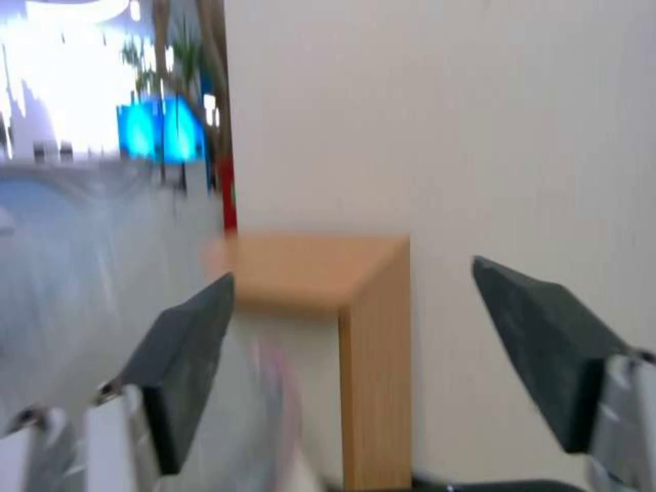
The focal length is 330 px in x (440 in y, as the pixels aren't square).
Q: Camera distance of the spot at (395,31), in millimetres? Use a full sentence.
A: Measured from the camera, the spot at (395,31) is 623 mm away.
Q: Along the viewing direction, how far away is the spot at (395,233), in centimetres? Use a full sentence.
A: Measured from the camera, the spot at (395,233) is 66.8 cm away.
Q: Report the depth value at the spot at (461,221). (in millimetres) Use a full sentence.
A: The spot at (461,221) has a depth from the camera of 620 mm.
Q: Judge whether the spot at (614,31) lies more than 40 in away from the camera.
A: nope
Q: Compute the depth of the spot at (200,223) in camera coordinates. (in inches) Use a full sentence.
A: Relative to the camera, the spot at (200,223) sits at a depth of 45.7 in.
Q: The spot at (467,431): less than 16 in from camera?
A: nope
